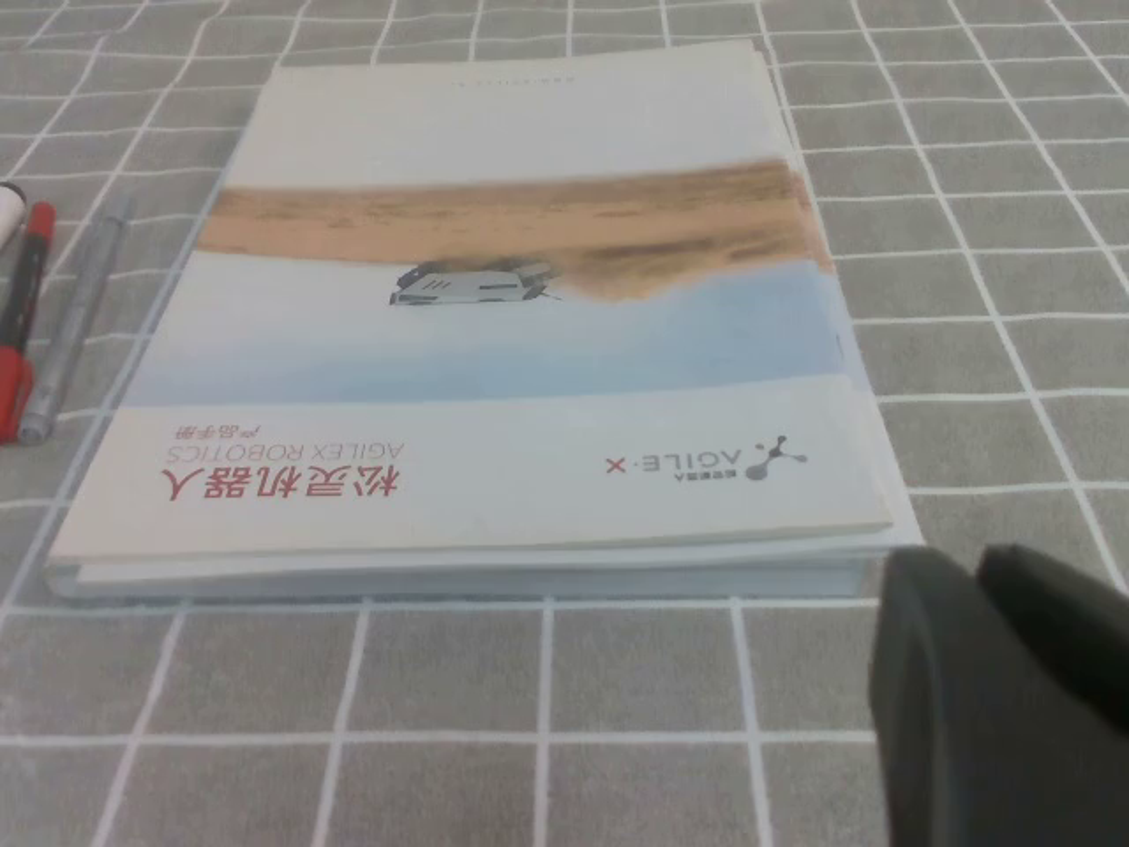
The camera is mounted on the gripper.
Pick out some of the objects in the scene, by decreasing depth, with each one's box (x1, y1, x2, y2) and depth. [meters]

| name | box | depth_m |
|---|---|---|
| gray pen | [18, 196, 134, 445] | 0.346 |
| white book | [48, 42, 917, 595] | 0.335 |

